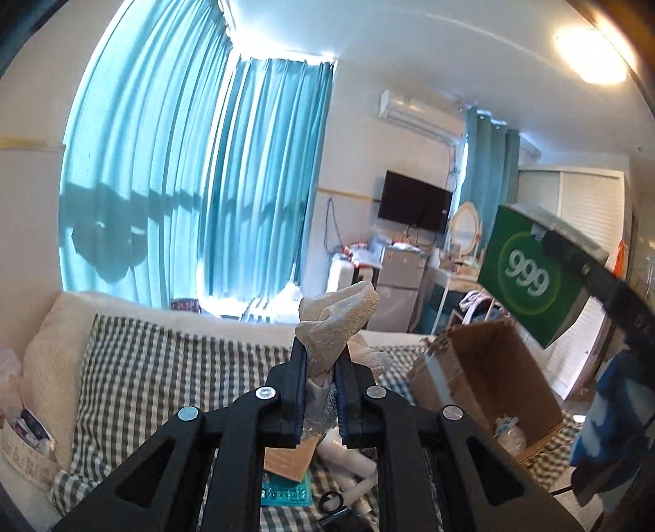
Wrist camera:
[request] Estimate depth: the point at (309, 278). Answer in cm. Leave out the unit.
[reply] 228.5
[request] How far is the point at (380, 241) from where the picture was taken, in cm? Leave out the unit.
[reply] 203.1
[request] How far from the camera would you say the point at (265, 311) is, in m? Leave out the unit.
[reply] 1.910
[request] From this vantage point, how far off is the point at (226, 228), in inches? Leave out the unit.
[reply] 84.2
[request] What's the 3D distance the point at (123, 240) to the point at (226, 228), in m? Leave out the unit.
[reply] 1.355
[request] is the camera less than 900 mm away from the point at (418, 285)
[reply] nope
